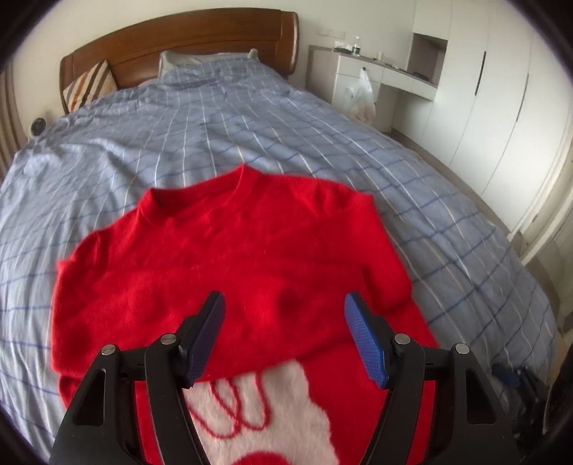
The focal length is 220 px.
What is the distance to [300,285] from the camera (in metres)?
0.182

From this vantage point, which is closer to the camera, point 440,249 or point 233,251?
point 233,251

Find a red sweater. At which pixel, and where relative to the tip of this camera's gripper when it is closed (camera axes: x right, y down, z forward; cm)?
(229, 250), offset (-5.3, -2.2, 8.1)

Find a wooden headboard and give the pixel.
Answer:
(172,47)

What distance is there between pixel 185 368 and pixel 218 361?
9.0 cm

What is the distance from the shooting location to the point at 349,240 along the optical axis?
22.9cm

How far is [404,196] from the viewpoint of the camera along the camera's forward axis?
30.5 centimetres

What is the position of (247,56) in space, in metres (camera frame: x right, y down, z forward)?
(-0.229, -1.148, 1.039)

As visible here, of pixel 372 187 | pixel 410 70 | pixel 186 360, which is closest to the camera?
pixel 186 360

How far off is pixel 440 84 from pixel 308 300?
7.670 ft

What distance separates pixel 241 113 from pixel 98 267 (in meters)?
0.513

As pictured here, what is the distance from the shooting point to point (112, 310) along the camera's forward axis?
0.490 ft

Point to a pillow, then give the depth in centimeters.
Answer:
(196, 59), 93.2 centimeters

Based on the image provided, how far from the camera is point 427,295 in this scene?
199 mm

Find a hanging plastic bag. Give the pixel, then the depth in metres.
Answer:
(362,97), 1.248 metres

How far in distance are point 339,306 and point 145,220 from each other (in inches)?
9.07

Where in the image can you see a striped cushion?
[90, 86]

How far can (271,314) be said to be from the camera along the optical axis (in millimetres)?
162

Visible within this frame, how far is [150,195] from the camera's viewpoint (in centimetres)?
23.7

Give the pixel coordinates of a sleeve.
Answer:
[197, 302]

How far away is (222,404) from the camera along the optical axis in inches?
4.55

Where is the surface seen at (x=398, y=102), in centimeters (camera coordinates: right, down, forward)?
(126.2, -148.4, 185.5)

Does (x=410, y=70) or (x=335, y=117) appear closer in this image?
(x=335, y=117)
